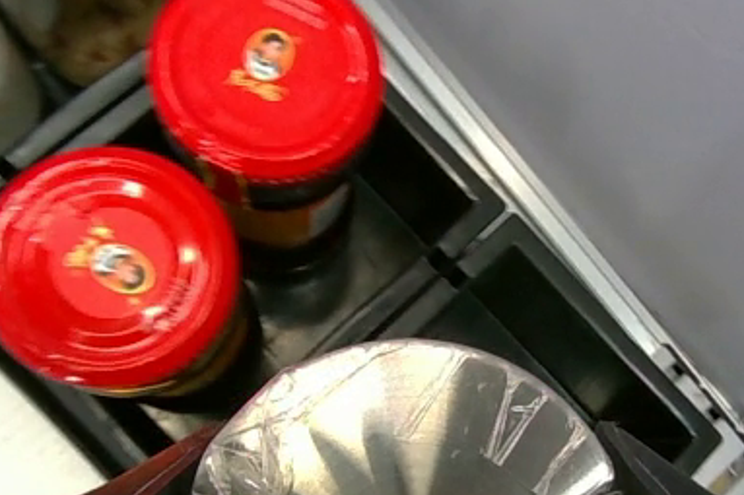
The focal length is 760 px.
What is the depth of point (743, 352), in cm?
38.7
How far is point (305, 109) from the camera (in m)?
0.22
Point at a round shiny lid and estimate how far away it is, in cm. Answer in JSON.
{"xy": [105, 251], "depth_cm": 19.9}
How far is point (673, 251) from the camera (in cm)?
37.4
